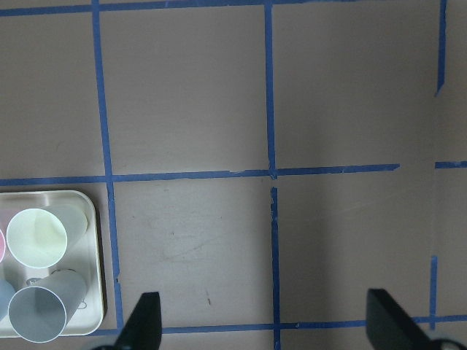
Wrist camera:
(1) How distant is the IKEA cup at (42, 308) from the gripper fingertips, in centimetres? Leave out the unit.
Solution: 42.6
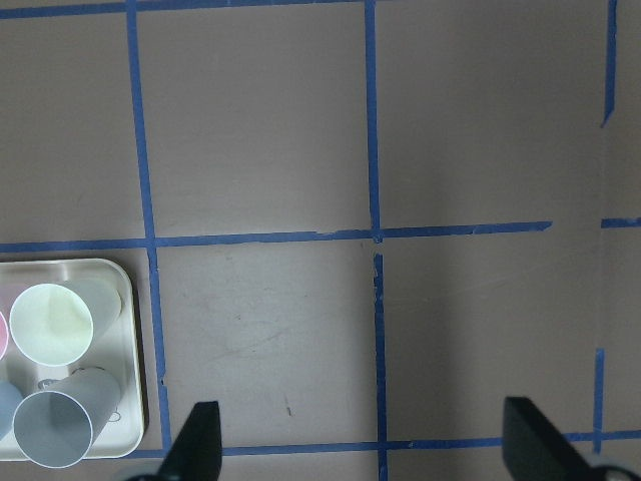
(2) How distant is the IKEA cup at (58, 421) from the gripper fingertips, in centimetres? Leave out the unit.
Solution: 42.4
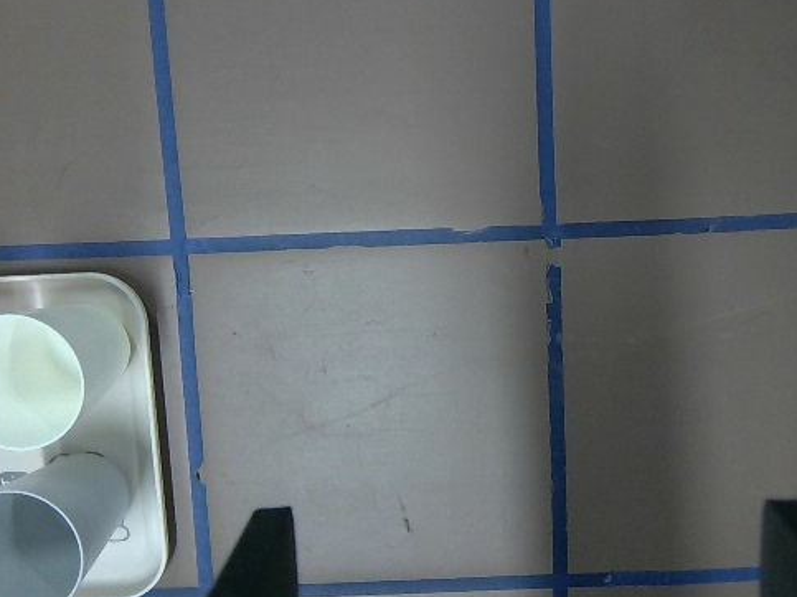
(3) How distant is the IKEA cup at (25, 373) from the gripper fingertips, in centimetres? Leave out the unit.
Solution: 42.6
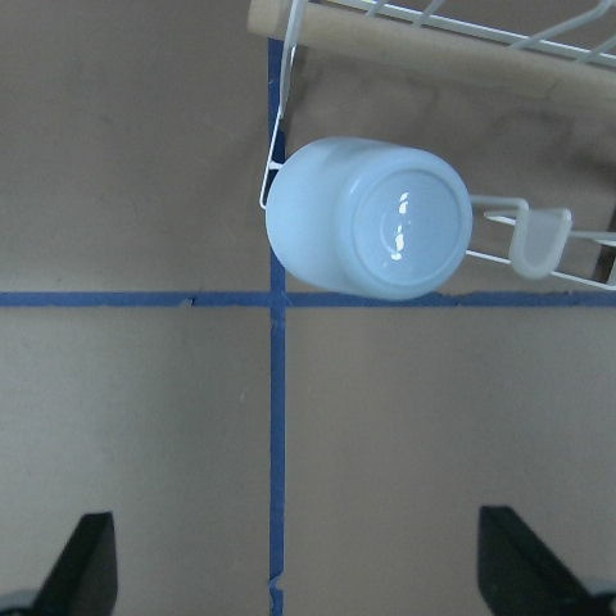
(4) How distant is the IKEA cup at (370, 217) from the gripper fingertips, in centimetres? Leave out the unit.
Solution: 11.6
